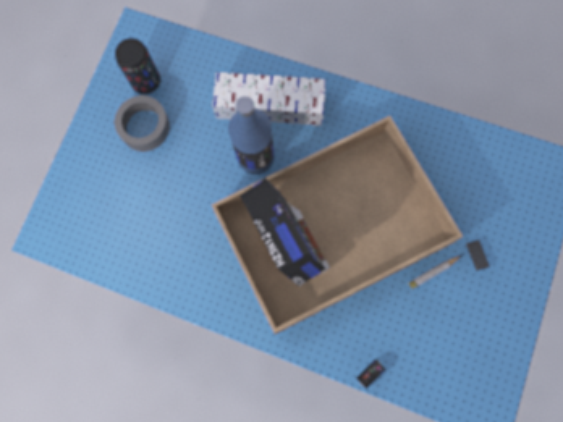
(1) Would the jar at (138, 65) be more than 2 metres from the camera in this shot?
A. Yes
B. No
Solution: B. No
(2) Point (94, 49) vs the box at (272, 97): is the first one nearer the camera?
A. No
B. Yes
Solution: A. No
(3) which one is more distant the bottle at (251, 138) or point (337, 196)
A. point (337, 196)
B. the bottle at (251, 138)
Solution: A. point (337, 196)
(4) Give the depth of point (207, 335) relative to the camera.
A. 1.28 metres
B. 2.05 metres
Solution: B. 2.05 metres
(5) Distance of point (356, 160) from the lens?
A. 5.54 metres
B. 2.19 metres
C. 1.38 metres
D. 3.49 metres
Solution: C. 1.38 metres
